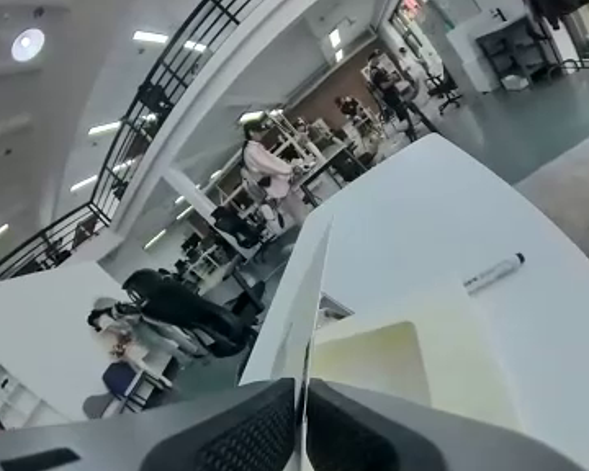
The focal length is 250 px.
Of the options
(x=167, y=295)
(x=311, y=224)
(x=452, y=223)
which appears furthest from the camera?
(x=167, y=295)

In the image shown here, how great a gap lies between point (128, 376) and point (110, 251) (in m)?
3.462

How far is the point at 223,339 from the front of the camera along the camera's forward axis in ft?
4.720

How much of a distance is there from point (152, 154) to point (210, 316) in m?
3.932

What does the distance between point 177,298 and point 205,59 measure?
4071mm

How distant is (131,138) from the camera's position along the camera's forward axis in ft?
14.810

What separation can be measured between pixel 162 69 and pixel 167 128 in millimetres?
1218

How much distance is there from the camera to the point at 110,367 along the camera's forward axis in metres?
2.624

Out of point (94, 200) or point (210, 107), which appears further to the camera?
point (94, 200)

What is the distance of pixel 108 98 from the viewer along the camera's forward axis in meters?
5.205

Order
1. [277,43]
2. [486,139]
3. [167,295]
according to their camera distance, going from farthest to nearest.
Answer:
[277,43] > [486,139] > [167,295]

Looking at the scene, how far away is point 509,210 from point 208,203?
462.9 centimetres

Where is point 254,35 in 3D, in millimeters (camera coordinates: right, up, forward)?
(-571, 2815, 2998)

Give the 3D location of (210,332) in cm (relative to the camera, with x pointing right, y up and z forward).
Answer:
(-53.1, -59.9, 143.0)

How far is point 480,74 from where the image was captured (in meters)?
2.709

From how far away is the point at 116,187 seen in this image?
17.095 ft

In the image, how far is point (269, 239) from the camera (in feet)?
14.044

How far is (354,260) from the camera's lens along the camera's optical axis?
0.543m

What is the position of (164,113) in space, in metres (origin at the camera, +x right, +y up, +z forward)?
(-2.391, 2.284, 4.129)

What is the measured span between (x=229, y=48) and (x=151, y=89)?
1859 millimetres

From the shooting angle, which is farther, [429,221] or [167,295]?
[167,295]

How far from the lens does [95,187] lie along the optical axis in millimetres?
4971

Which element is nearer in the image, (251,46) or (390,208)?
(390,208)
